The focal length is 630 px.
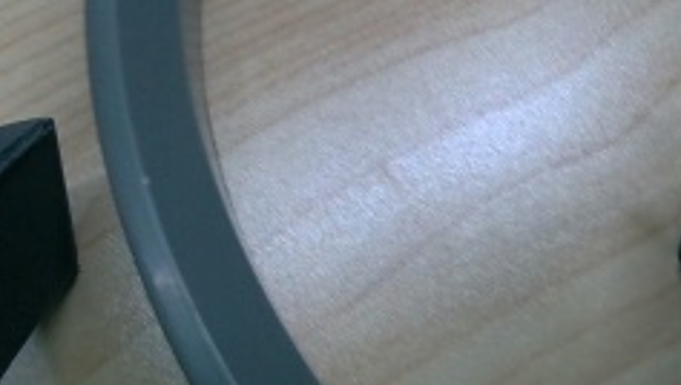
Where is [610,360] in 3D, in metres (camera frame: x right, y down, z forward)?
(0.040, 0.025, 0.094)

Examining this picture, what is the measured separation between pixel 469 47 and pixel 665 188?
4.0cm

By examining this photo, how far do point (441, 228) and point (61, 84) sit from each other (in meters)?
0.07

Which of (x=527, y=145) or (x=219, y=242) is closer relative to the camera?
(x=219, y=242)

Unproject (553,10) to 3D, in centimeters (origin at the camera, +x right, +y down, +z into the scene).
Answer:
(3.9, -3.3, 11.2)

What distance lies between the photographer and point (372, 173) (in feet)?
0.33

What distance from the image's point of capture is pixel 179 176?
79 mm

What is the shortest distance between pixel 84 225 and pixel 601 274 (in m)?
0.08

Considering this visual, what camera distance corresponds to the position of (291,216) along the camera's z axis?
99 millimetres

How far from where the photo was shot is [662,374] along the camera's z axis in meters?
0.09

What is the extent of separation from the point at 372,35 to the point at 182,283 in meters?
0.06

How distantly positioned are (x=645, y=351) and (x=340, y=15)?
0.07 meters

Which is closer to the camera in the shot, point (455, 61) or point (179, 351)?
point (179, 351)

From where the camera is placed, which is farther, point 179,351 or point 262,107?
point 262,107

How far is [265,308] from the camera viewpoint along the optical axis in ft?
0.26

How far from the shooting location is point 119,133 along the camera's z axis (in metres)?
0.08

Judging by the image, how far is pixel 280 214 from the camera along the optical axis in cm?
9.9

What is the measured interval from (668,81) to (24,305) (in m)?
0.11

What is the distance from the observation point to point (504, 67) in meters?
0.11

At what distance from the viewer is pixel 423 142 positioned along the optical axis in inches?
4.07

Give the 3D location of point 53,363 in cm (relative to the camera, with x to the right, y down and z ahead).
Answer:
(-4.2, 2.5, 9.2)
